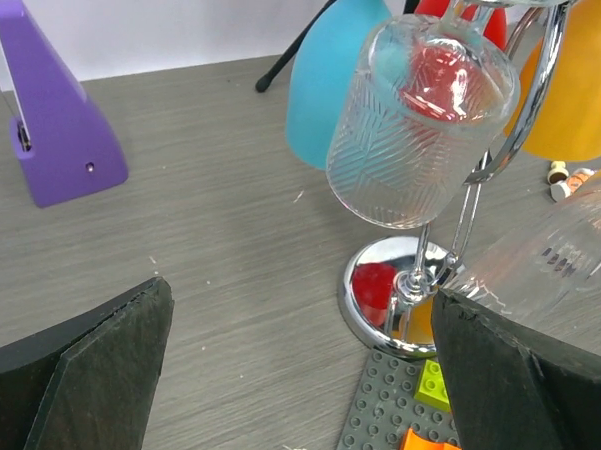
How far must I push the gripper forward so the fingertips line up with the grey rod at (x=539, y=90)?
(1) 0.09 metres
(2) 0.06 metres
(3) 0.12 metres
3
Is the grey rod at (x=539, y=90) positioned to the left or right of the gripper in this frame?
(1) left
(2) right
2
